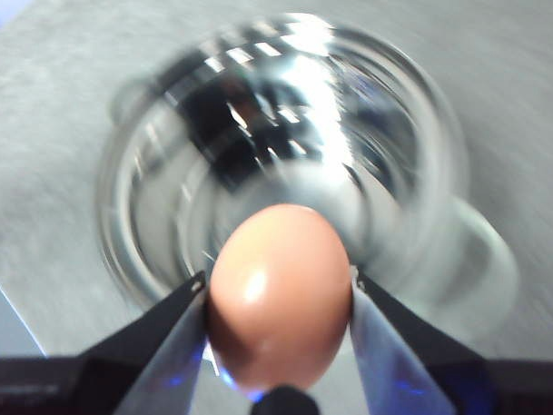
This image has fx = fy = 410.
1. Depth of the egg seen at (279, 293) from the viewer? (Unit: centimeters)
10.4 centimeters
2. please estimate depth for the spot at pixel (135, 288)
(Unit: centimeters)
25.6 centimeters
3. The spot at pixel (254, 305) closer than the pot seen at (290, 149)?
yes
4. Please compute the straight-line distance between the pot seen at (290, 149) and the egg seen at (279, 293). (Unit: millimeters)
297 millimeters
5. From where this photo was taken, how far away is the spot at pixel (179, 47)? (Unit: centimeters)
53.2 centimeters
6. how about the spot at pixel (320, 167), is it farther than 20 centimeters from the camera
yes
